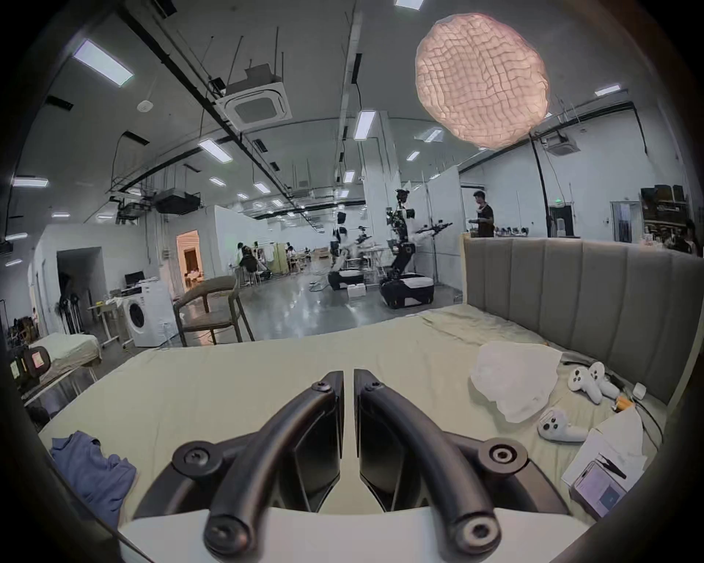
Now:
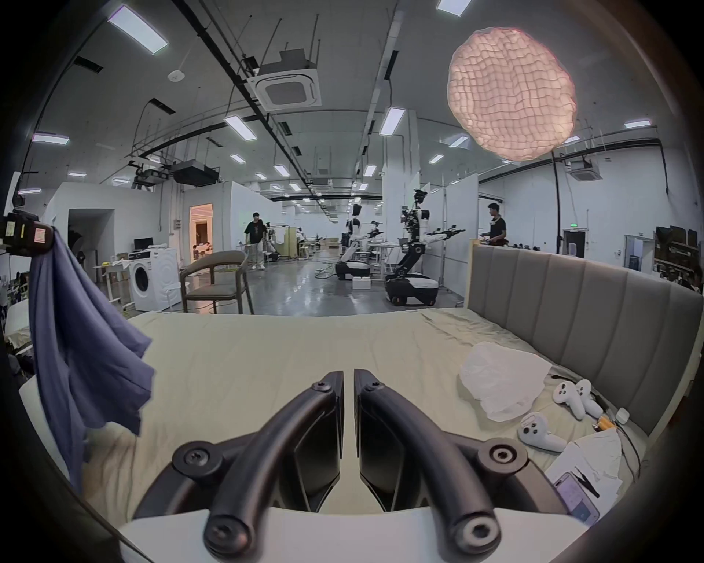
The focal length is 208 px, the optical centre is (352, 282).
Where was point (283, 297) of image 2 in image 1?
[281, 314]
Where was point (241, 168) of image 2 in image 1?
[221, 190]
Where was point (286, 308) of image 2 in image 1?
[285, 325]
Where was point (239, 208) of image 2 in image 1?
[225, 231]
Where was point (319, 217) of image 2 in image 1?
[305, 230]
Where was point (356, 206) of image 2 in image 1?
[341, 213]
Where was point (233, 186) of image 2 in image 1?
[216, 209]
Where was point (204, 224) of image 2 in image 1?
[192, 251]
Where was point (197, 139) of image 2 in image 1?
[174, 167]
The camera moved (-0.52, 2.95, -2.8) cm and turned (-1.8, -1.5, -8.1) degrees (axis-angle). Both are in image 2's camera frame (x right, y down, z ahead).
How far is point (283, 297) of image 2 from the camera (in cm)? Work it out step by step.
In image 1: (281, 314)
Lens distortion: small
Corrected for the turn = (281, 314) rotated by (1.8, 1.5, 8.1) degrees = (284, 297)
Parallax in x = 284 - 283 = 1 px, too small to triangulate
Depth ≈ 319.1 cm
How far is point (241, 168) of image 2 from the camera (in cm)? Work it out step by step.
In image 1: (221, 190)
Lens distortion: too large to triangulate
Depth ≈ 658.1 cm
